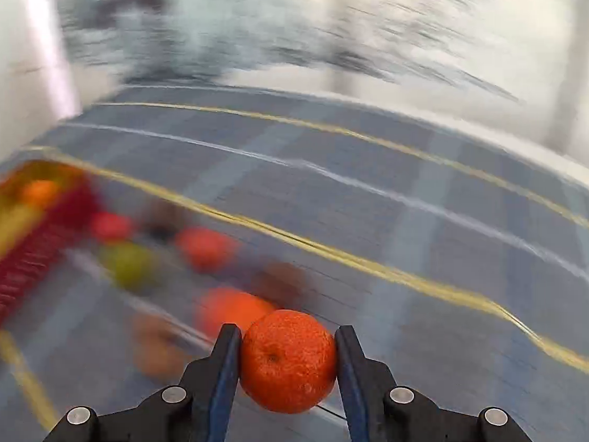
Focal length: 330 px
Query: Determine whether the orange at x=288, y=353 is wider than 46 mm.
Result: No
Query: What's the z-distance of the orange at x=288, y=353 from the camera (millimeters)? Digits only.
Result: 97
